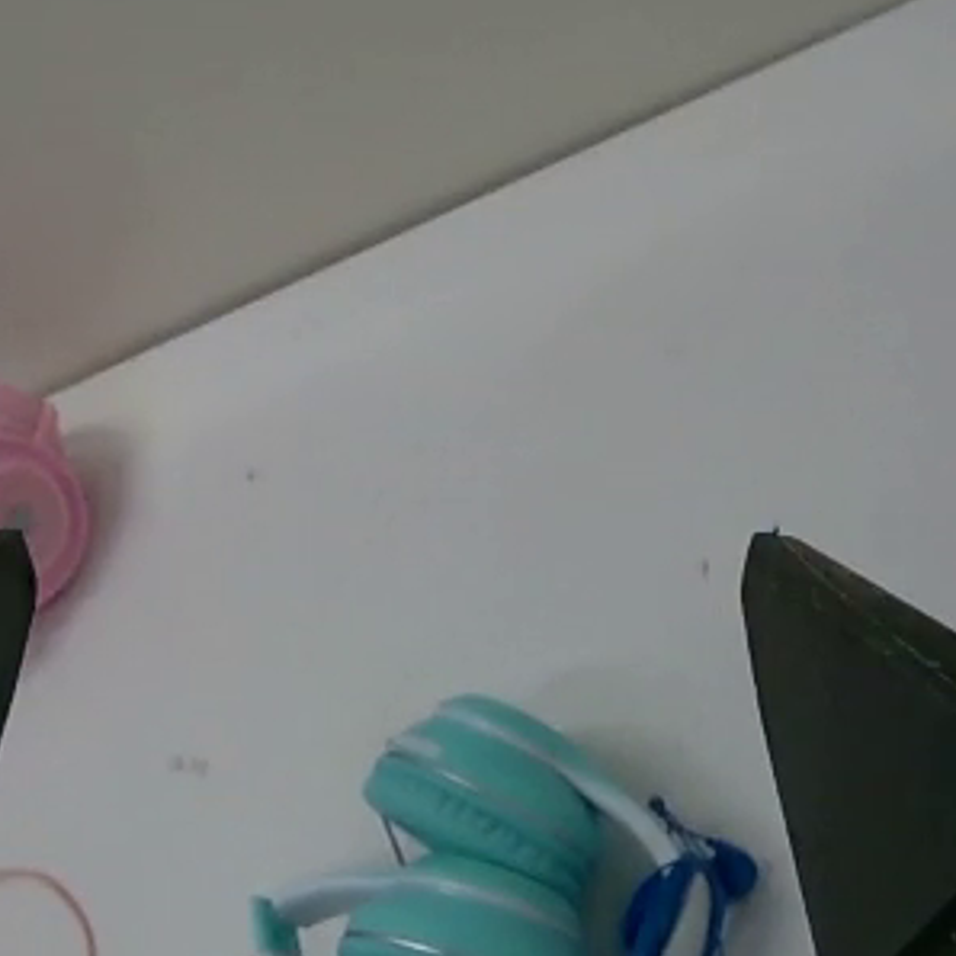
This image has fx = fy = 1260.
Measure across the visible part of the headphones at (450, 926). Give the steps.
Actual size ≈ 16.6 cm
Edges: (256, 919), (721, 936)
Apparent size = sqrt((721 - 256)^2 + (936 - 919)^2) = 465 px
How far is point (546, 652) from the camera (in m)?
0.535
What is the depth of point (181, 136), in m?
0.703
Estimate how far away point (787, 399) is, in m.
0.549
